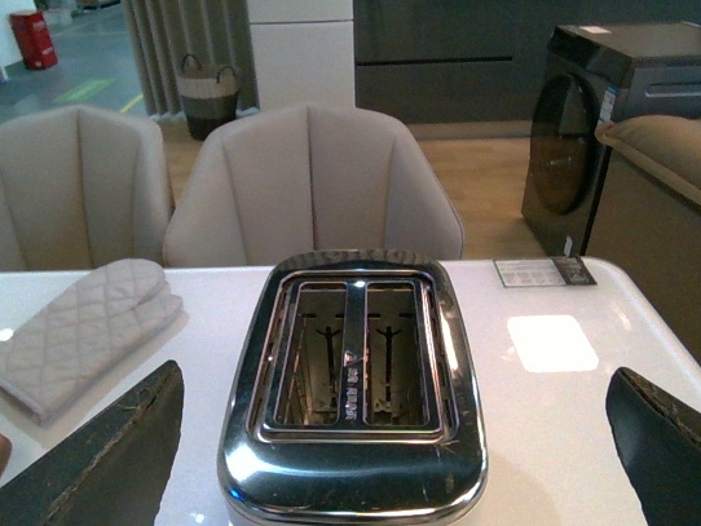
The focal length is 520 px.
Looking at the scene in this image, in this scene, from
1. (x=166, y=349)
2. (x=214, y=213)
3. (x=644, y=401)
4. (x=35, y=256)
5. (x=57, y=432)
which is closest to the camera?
(x=644, y=401)

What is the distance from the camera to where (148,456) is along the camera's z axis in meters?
0.084

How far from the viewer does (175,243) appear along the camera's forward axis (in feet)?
2.685

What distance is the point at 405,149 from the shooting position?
891mm

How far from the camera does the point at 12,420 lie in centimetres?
53.7

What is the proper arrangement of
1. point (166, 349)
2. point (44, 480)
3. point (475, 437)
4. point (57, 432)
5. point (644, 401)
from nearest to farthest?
point (44, 480), point (644, 401), point (475, 437), point (57, 432), point (166, 349)

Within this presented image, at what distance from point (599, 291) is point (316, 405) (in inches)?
18.45

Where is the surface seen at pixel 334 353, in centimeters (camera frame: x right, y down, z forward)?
(-1.4, 7.9, 44.7)

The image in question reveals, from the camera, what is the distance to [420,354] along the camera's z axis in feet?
1.142

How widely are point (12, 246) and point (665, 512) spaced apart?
1130mm

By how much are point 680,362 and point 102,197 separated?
94.2 centimetres

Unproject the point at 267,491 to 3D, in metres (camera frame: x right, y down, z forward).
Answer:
(-0.042, 0.117, 0.260)

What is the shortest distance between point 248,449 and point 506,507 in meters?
0.278

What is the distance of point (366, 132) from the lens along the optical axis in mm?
901

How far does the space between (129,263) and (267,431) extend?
1.739 feet

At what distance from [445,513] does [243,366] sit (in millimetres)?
156

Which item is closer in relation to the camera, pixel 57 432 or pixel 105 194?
pixel 57 432

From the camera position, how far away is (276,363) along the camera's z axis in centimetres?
34.3

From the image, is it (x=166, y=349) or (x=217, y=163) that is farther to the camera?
(x=217, y=163)

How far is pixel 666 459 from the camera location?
8.3 centimetres

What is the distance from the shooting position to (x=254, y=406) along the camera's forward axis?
0.308 m

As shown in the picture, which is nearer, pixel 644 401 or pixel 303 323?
pixel 644 401

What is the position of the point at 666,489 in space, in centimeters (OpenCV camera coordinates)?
(5.2, 3.7, 8.3)
